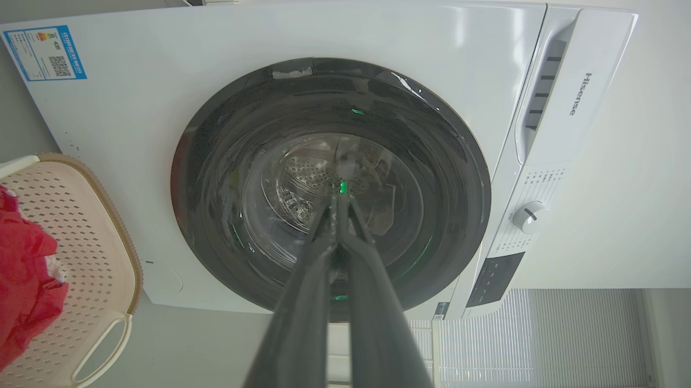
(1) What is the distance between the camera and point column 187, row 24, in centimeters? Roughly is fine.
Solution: Looks like 33 cm.
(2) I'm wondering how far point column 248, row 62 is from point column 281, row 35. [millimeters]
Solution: Best guess: 56 mm.
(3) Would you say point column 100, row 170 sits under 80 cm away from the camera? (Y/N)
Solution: Y
